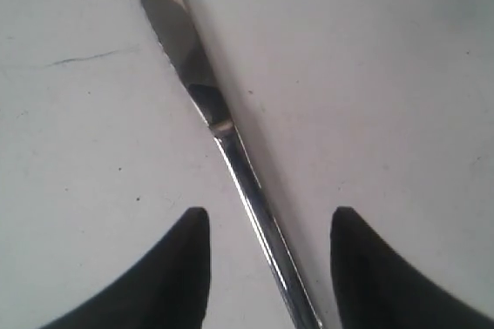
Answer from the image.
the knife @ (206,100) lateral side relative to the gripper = Left.
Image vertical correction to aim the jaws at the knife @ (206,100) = Up.
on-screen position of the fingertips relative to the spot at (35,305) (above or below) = Above.
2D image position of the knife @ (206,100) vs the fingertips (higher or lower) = Higher.
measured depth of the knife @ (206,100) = 7 inches.
